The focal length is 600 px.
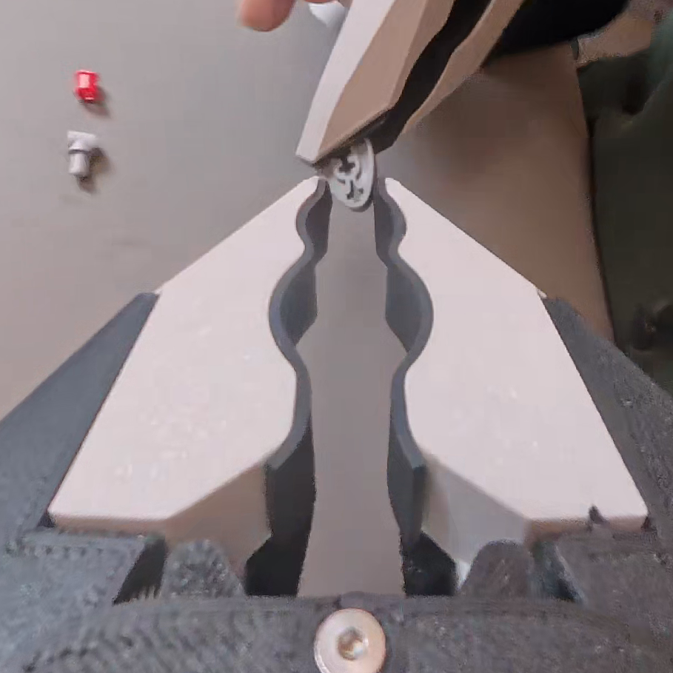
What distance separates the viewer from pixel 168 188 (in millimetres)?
206

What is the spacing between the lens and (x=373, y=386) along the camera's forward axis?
8.90 inches

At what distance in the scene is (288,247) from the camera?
106mm

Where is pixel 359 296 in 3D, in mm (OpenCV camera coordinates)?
(9, -18, 230)

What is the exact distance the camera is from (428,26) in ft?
0.444

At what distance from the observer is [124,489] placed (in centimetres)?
7.1

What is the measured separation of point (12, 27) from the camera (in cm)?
19.2

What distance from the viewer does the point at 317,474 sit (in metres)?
0.211

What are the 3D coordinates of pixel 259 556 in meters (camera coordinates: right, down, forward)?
(-0.023, 0.064, 0.197)

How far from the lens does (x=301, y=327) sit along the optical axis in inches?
4.44

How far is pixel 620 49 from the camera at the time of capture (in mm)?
369

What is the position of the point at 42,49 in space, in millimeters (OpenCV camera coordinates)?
(-102, -100, 195)
